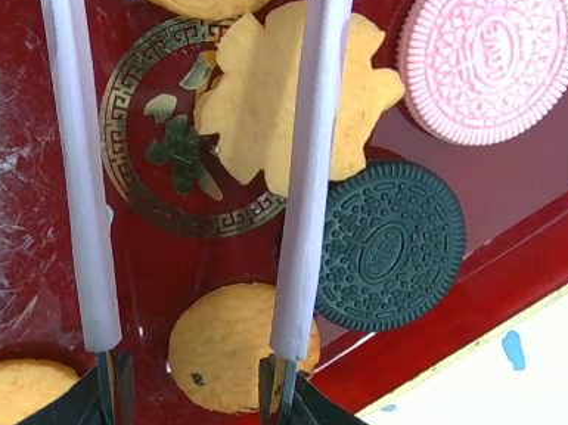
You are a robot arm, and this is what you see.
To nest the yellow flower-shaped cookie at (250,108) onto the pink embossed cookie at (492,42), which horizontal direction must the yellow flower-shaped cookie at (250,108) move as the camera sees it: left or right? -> Right
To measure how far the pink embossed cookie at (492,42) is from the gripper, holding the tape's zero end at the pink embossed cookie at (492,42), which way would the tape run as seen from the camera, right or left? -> Left
